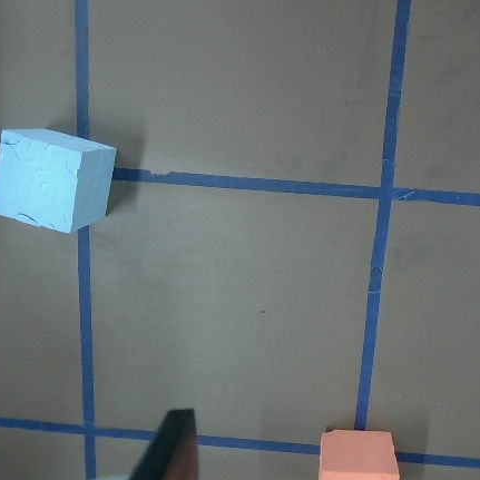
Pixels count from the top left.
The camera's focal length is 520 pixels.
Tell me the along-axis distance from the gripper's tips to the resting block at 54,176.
about 20.8 centimetres
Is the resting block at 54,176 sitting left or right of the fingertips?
left
